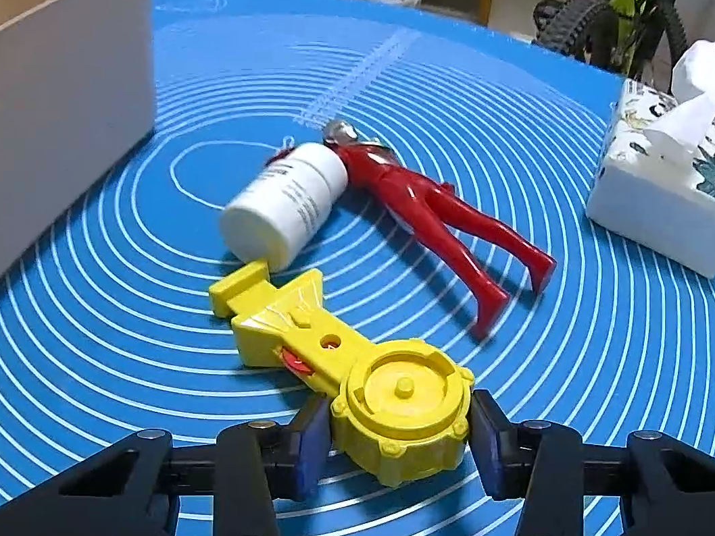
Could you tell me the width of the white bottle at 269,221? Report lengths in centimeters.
3.6 centimeters

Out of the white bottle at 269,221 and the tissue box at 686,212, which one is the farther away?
the tissue box

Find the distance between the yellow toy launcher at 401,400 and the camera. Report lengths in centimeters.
13.4 centimeters

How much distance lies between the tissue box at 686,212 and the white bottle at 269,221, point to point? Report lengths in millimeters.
218 millimeters

